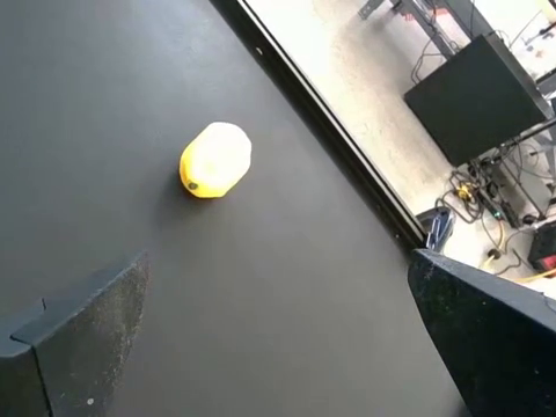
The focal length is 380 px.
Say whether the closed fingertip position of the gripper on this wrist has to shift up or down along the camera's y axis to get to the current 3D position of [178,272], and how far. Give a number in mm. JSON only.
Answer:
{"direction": "down", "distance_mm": 28}

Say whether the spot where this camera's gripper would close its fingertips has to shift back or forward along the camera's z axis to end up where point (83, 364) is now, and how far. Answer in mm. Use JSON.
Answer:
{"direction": "back", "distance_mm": 40}

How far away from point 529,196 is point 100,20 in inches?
123.79

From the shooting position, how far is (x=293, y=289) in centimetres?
31.9

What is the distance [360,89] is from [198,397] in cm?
226.5

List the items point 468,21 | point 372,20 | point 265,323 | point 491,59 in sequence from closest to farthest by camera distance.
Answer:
point 265,323 → point 491,59 → point 468,21 → point 372,20

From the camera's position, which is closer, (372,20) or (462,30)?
(462,30)

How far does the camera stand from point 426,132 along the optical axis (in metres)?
2.502

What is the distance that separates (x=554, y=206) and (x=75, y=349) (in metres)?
3.575

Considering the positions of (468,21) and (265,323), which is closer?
(265,323)

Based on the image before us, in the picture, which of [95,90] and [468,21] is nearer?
[95,90]

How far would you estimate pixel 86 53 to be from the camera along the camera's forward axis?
0.996 feet

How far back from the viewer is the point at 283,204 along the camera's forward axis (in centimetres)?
35.5

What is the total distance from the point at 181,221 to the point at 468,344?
23.3 centimetres

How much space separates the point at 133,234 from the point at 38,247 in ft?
0.197

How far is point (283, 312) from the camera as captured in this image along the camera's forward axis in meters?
0.304

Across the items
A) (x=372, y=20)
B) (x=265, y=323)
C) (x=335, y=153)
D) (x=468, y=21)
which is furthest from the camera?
(x=372, y=20)

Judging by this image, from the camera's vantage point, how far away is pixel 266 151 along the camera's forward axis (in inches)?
14.72

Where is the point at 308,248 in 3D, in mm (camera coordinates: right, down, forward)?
(28, 37, 349)

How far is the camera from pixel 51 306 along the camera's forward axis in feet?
0.221

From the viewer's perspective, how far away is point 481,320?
0.270 feet

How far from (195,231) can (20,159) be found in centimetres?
12.9

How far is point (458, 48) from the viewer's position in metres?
2.482

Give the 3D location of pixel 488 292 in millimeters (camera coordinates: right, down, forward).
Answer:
(44, 18, 80)

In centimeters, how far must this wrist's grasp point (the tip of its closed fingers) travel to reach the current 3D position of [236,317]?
18.4

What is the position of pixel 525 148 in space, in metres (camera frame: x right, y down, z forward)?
(1.957, -0.473, 3.083)

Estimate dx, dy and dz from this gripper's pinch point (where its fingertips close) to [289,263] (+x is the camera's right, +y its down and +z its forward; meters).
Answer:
(0.006, 0.029, 0.219)
